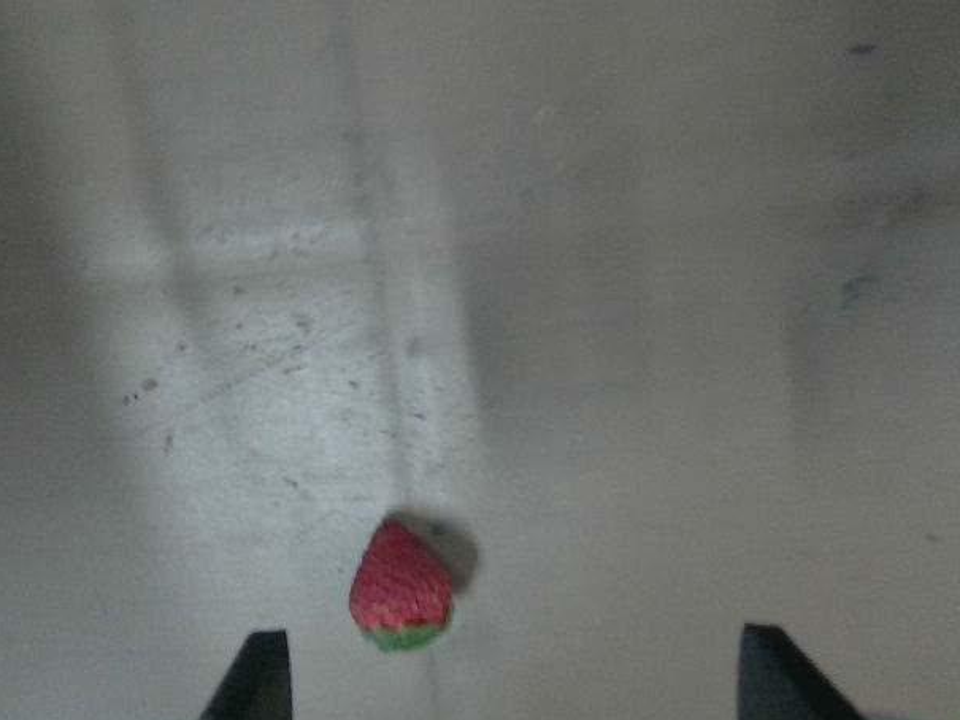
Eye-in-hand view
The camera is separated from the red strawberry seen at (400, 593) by 8.3 inches.
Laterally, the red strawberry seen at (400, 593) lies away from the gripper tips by 1.1 inches to the left.
